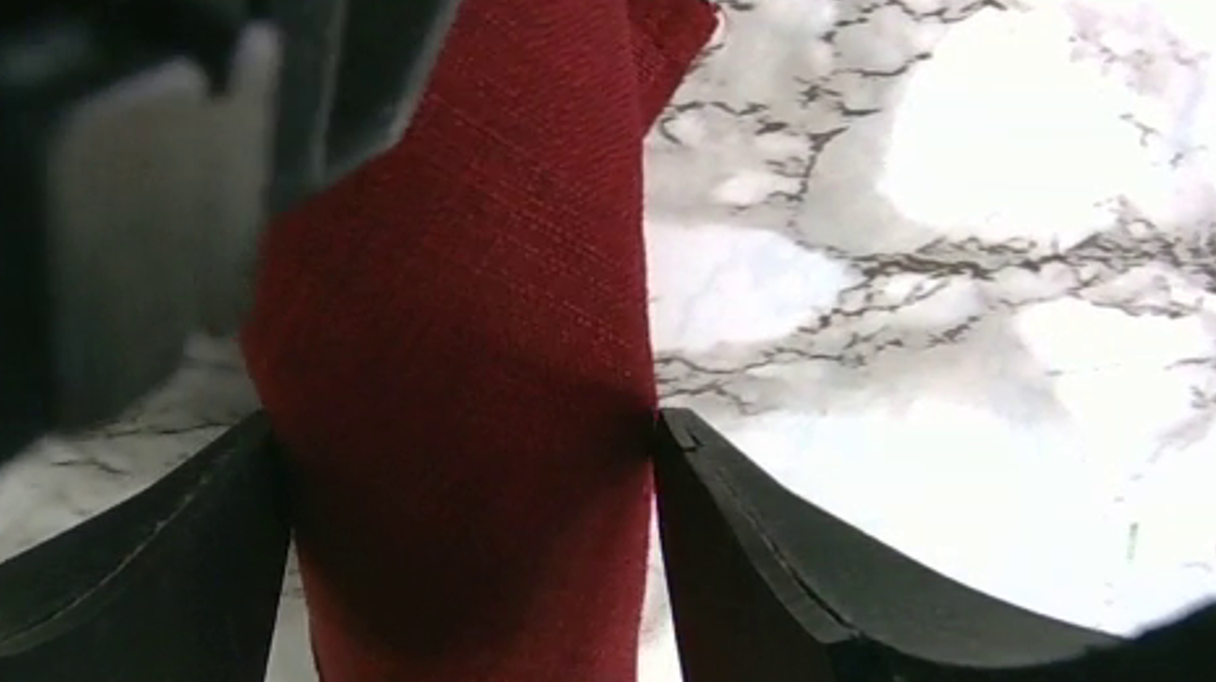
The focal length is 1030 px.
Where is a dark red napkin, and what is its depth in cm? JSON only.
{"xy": [445, 341], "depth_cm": 12.9}
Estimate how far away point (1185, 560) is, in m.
0.263
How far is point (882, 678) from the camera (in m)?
0.060
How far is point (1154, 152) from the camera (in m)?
0.207
